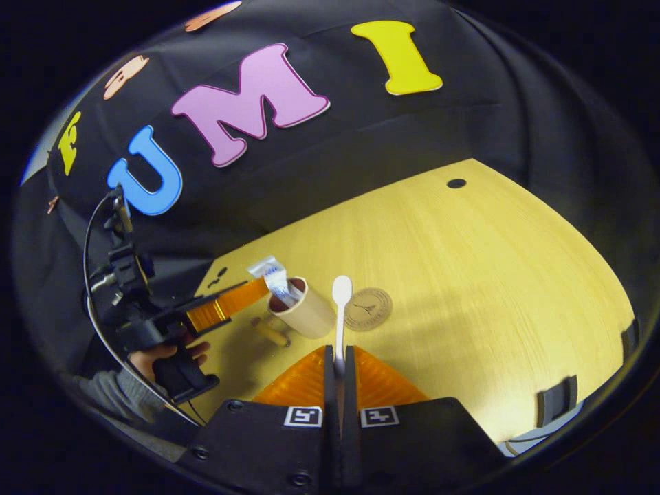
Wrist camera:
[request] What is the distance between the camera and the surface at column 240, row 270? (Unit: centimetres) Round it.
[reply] Around 71 cm.
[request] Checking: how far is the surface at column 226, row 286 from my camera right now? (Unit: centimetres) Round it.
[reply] Around 68 cm.
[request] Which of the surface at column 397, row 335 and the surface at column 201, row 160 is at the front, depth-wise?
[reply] The surface at column 397, row 335.
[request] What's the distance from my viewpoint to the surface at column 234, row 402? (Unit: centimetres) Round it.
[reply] Around 6 cm.
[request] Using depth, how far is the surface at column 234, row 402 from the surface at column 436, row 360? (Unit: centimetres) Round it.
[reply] Around 26 cm.
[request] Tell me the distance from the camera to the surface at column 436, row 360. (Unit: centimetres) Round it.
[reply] Around 22 cm.
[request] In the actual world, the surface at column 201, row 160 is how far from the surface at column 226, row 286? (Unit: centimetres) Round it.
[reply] Around 47 cm.
